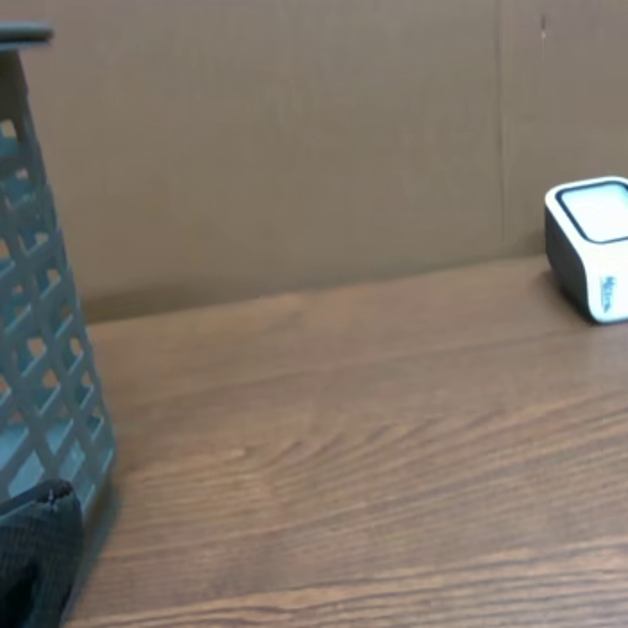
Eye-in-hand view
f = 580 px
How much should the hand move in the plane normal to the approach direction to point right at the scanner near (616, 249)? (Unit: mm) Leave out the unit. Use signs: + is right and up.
(+197, -95)

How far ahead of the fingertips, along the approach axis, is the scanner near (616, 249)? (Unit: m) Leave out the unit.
0.381

